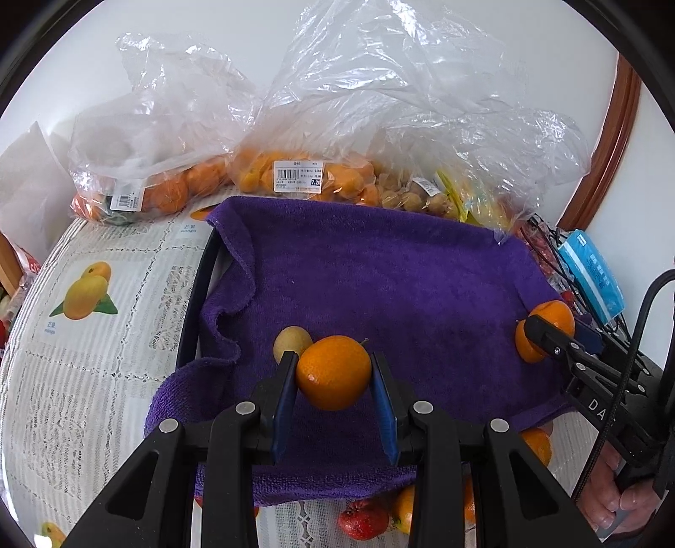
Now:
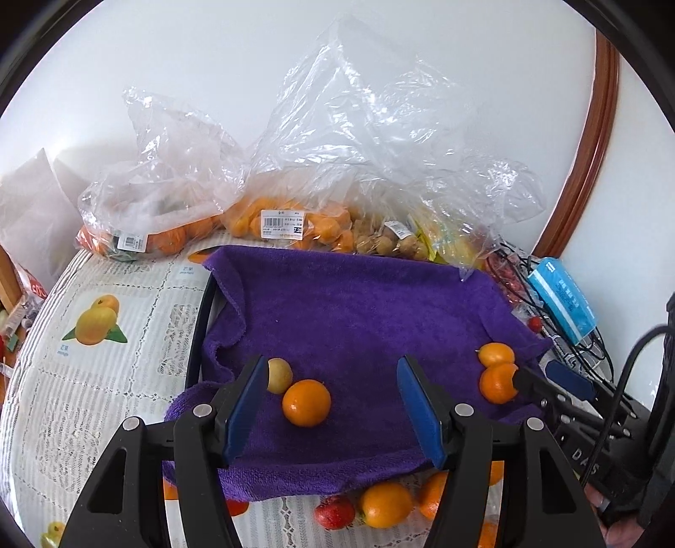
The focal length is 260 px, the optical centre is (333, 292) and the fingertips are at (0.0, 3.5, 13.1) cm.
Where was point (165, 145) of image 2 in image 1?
[162, 86]
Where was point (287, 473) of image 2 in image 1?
[310, 481]
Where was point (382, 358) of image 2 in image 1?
[417, 327]
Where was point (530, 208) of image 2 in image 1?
[572, 171]
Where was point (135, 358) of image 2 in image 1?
[125, 331]
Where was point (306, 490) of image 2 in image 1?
[330, 495]
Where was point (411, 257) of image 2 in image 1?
[442, 216]
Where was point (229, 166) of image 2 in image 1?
[237, 104]
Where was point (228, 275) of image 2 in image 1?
[235, 230]
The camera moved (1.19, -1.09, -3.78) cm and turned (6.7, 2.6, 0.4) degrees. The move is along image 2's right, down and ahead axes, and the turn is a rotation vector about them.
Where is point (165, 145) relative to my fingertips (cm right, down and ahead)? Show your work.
Match in image 1: (162, 86)
Lens distortion: too large to triangulate
Depth: about 16.5 cm
Right of the camera: about -14.8 cm
Down from the camera: about -12.9 cm
From the fingertips = (right, down, depth) - fingertips = (-14.8, -12.9, 16.5) - (0.0, 3.5, 13.1) = (-14.8, -16.4, 3.4) cm
Is that point where the fingertips would close? no
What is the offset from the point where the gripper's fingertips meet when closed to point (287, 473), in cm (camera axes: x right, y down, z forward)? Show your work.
Match in image 1: (310, 481)
Lens distortion: large, but it mostly cancels out here
With the camera's turn undone = (310, 481) rotated by (-6.7, -2.6, -0.4) degrees = (297, 533)
Parallax in y = 533 - 473 = 60 px
Pixels from centre = 533 - 292 = 241 px
Depth = (focal length * move down - pixels from centre * move ahead) / parallax = (260 * (-1.09) - 241 * (-3.78)) / 60 = (-283.4 - (-910.98)) / 60 = 627.58 / 60 = 10.5 cm
Right of the camera: about -2.3 cm
Down from the camera: about 9.0 cm
From the fingertips = (right, down, depth) - fingertips = (-2.3, 9.0, 10.5) - (0.0, 3.5, 13.1) = (-2.3, 5.5, -2.6) cm
Is that point where the fingertips would close? no
